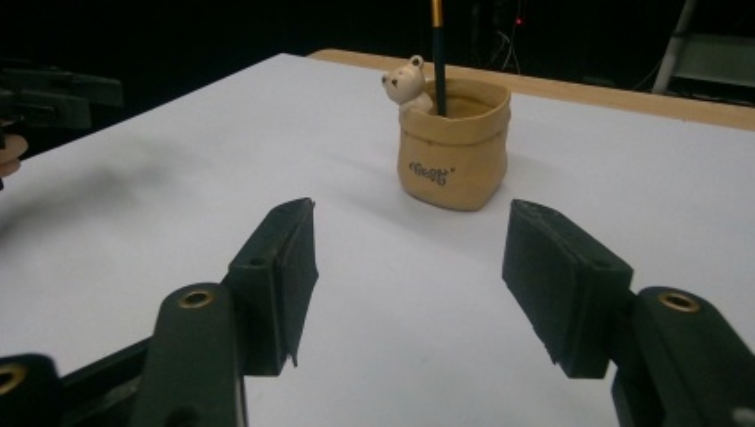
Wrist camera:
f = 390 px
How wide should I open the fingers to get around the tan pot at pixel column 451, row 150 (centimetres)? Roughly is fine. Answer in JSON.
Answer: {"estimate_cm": 7}
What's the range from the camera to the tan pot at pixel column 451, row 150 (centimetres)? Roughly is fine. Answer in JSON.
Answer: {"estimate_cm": 26}
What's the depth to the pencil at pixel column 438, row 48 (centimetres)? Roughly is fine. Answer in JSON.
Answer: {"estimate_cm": 28}
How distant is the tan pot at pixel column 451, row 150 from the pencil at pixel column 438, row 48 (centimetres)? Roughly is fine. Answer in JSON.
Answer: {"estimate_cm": 8}
